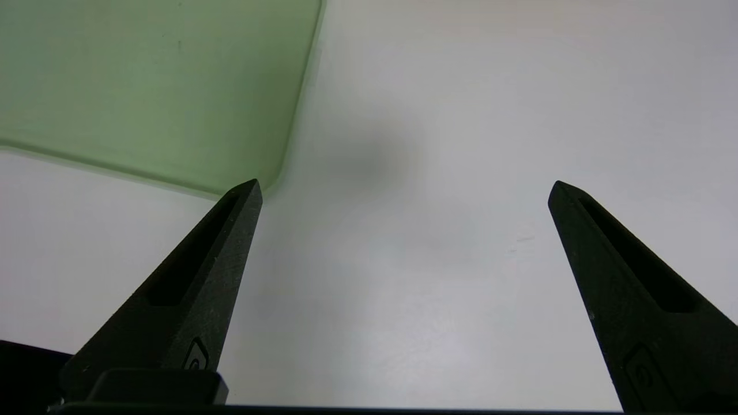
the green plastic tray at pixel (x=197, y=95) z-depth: 30 centimetres
